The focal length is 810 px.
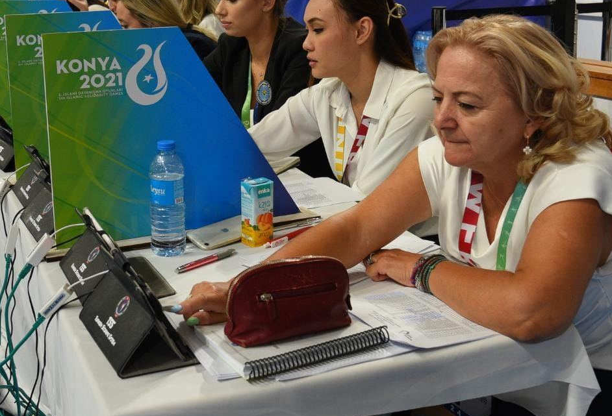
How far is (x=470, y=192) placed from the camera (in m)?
1.53

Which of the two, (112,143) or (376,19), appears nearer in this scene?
(112,143)

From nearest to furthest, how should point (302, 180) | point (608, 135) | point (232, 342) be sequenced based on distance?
point (232, 342), point (608, 135), point (302, 180)

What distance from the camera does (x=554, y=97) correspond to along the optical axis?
1395mm

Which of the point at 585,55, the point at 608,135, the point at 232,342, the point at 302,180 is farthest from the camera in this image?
the point at 585,55

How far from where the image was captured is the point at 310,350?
3.86 feet

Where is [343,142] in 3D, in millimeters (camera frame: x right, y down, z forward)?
(105, -185, 2288)

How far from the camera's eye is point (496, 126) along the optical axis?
55.5 inches

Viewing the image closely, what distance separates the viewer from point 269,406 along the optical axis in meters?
1.12

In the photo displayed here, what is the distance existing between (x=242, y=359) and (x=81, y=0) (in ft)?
14.8

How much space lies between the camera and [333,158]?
2330mm

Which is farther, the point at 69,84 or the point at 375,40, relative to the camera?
the point at 375,40

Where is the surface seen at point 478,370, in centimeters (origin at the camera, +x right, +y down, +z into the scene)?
(26, 25, 124)

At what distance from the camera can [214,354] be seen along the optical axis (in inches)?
47.3

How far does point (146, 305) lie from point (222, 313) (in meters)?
0.14

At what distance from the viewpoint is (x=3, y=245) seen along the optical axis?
2.11 meters

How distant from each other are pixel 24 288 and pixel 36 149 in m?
0.40

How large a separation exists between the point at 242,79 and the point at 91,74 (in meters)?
1.43

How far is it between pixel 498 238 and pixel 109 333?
69 centimetres

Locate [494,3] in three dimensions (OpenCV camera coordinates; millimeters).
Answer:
(1107, -1200, 4729)

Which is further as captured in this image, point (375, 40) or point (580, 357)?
point (375, 40)

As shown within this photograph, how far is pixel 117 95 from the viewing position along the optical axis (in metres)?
1.62

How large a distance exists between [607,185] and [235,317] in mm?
649
